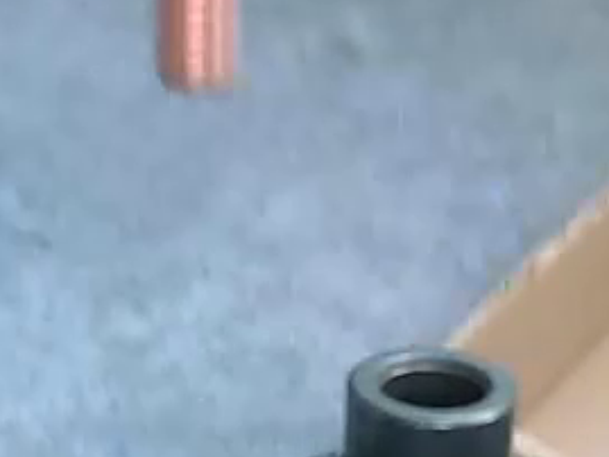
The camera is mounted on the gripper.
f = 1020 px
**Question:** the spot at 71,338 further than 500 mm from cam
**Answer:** no

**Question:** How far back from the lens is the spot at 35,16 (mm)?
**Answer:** About 404 mm.

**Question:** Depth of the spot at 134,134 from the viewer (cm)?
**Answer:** I'd estimate 34.3 cm.

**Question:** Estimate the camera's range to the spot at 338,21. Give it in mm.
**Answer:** Somewhere near 407 mm.

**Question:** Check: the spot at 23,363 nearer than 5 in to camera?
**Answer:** no

